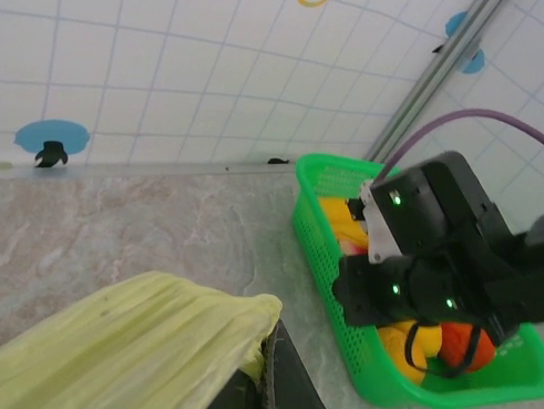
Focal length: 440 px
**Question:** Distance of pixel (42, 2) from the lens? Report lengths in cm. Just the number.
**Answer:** 42.5

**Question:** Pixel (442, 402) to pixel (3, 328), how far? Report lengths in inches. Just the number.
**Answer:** 16.3

